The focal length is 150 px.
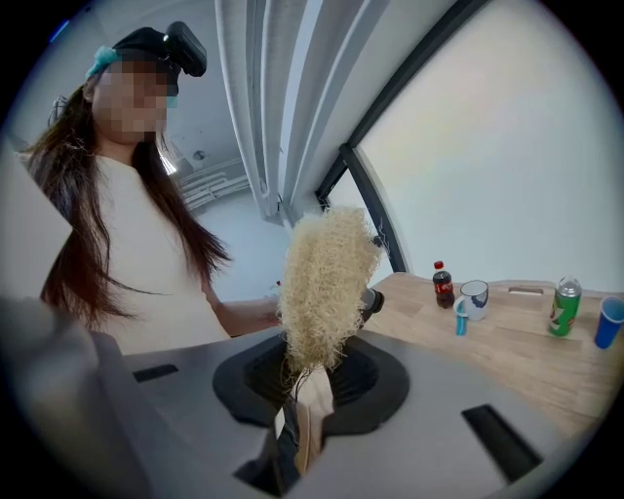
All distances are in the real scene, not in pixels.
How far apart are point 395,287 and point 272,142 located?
4.553ft

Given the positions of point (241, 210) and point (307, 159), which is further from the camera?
point (241, 210)

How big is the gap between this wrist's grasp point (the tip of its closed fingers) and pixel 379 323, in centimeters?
50.4

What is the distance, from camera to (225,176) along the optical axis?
216.2 cm

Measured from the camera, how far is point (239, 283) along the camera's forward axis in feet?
7.653

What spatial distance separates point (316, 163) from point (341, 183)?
35.0cm

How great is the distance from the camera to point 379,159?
956 mm

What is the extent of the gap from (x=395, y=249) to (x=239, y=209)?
99.88 inches

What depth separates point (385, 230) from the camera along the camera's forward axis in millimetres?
1106

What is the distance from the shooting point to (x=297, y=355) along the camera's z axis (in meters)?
0.079

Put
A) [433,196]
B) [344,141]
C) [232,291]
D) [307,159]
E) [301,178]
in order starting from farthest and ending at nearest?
1. [232,291]
2. [301,178]
3. [307,159]
4. [344,141]
5. [433,196]

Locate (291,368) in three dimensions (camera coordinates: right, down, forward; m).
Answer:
(-0.015, 0.078, 0.082)

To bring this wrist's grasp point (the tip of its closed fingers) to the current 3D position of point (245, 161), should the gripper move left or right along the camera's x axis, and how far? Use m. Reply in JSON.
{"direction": "left", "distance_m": 0.610}

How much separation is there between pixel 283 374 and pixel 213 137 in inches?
100.39

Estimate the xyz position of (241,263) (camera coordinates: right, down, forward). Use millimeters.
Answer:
(-1225, 204, 2369)

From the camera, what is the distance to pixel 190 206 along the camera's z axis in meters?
2.075

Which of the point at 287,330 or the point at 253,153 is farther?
the point at 253,153

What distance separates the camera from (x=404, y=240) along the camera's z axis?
107.1cm

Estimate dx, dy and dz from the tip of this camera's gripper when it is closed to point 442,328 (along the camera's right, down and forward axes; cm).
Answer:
(37.7, 16.9, 20.6)

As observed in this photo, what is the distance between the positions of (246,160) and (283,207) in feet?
4.710

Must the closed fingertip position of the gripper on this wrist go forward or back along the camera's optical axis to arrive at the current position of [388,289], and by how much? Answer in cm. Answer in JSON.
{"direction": "forward", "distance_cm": 58.5}

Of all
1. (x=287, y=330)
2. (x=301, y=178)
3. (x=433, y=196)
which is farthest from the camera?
(x=301, y=178)

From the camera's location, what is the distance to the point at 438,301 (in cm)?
39.6

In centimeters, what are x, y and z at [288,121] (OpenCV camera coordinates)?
(-19.3, -100.8, 91.1)

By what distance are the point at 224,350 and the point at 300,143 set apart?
1.513m

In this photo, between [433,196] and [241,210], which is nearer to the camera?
[433,196]

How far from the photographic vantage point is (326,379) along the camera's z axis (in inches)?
13.31
